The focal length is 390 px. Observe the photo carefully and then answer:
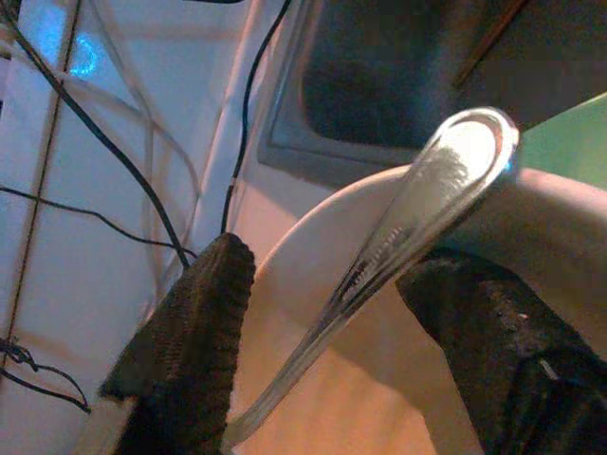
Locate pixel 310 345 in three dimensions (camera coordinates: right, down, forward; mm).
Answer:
(0, 31, 103)

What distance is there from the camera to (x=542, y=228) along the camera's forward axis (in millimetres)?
74

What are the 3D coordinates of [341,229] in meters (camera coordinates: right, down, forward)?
(0.009, 0.000, 0.110)

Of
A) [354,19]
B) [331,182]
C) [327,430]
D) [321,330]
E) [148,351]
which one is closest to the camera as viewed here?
[148,351]

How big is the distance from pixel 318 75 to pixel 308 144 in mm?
103

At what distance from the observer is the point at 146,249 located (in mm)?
452

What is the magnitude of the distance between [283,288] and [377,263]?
5.1cm

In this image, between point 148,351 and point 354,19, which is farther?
point 354,19

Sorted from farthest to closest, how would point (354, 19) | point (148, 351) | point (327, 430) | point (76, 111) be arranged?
1. point (354, 19)
2. point (76, 111)
3. point (327, 430)
4. point (148, 351)

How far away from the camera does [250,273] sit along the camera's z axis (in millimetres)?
95

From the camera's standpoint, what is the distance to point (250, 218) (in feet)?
1.29

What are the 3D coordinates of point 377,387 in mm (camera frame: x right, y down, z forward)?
(23, 54, 132)

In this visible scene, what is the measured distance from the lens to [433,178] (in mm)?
79

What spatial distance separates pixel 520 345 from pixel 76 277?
470 millimetres

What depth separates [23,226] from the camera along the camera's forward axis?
1.236 feet

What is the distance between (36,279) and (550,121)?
0.48 m

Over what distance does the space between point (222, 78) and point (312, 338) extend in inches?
16.32

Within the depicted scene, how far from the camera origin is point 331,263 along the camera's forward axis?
0.12 metres

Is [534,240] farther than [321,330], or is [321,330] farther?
[321,330]

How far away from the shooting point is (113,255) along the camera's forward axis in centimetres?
43.7

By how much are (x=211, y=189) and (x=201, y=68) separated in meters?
0.14

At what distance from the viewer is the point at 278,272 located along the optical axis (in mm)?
129
